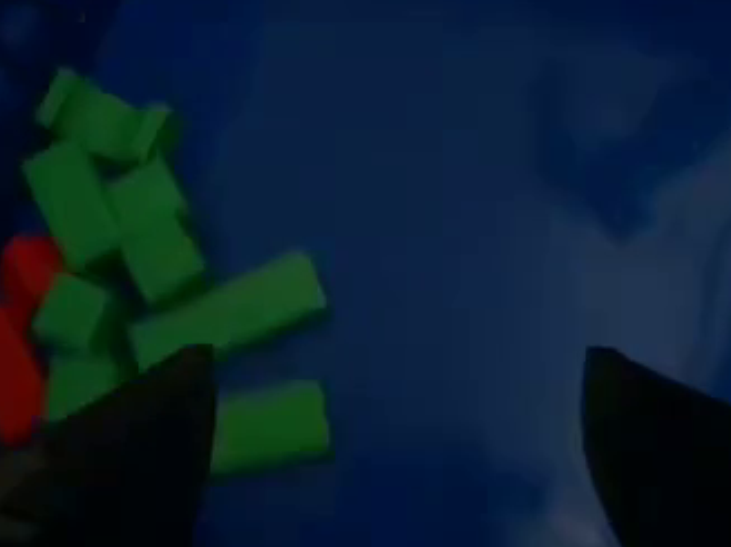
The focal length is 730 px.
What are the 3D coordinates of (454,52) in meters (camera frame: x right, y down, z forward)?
(0.043, -0.108, 0.351)

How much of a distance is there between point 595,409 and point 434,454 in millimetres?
212

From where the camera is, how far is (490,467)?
1.004 feet

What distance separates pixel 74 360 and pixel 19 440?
4.7 centimetres

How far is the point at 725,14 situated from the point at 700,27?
0.013 metres

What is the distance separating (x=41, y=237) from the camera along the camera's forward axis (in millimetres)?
338

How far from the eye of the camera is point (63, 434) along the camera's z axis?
0.074 meters

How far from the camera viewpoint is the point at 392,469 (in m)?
0.310

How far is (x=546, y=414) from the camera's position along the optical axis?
1.014 ft

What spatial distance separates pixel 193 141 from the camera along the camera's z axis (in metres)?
0.354

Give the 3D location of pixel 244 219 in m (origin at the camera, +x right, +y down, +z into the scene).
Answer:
(-0.058, -0.026, 0.343)

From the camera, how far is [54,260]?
331 mm

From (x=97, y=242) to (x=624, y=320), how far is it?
0.232 meters

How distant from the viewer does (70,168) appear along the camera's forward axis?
0.324 meters

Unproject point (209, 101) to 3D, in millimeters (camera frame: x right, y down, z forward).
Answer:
(-79, -86, 358)

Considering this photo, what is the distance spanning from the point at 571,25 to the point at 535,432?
19.2cm

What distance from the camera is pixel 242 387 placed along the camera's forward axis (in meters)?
0.325

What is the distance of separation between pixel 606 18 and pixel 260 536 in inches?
11.23
